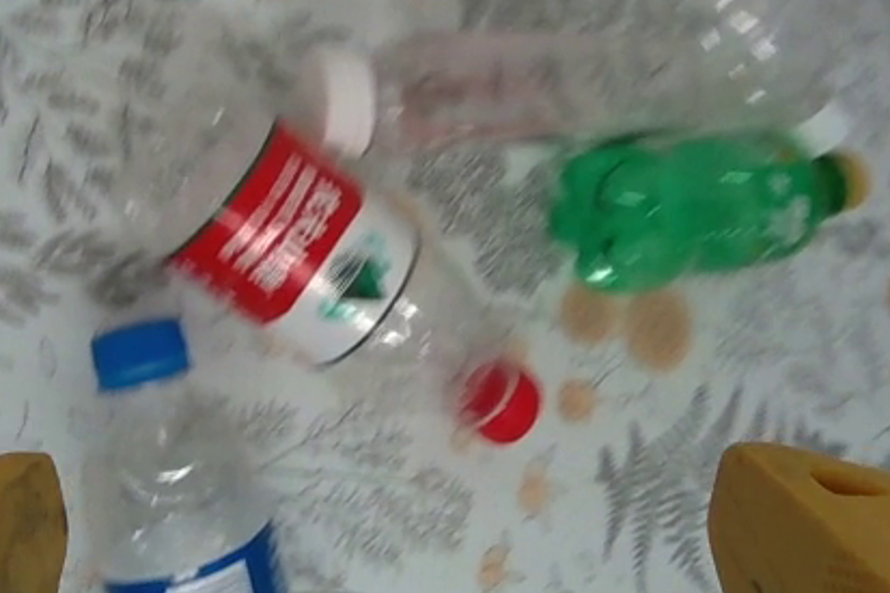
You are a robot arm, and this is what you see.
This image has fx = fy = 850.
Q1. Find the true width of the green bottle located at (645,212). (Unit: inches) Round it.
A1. It measures about 2 in.

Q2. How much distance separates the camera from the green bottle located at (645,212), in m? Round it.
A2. Somewhere near 0.34 m.

